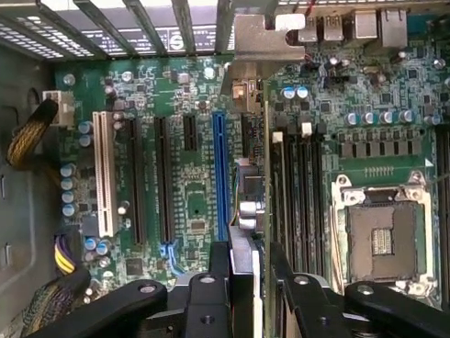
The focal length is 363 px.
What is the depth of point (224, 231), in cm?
25.6
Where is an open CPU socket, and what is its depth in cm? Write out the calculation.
Location: (382, 238)
Opposite edges: (331, 238), (431, 233)
Apparent size = √((431 - 331)² + (238 - 233)²) = 100 px
Actual size ≈ 7.6 cm
Depth = focal length × actual size / apparent size = 363 × 7.6 / 100 = 27.6 cm
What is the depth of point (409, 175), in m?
0.264
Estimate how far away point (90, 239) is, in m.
0.253
